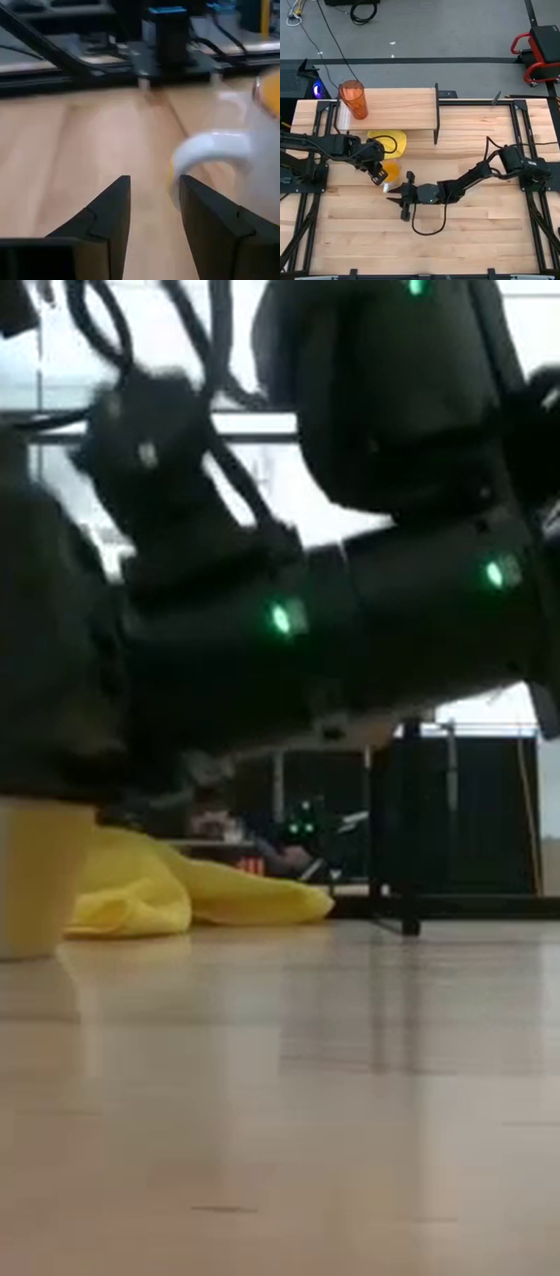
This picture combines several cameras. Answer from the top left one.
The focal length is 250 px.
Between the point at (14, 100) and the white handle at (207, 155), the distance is 329 millimetres.
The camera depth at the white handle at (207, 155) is 107 millimetres.
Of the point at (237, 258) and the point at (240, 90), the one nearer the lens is the point at (237, 258).
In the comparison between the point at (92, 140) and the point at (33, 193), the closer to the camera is the point at (33, 193).
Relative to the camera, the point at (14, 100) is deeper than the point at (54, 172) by 132 millimetres.
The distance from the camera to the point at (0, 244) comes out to 34 millimetres.
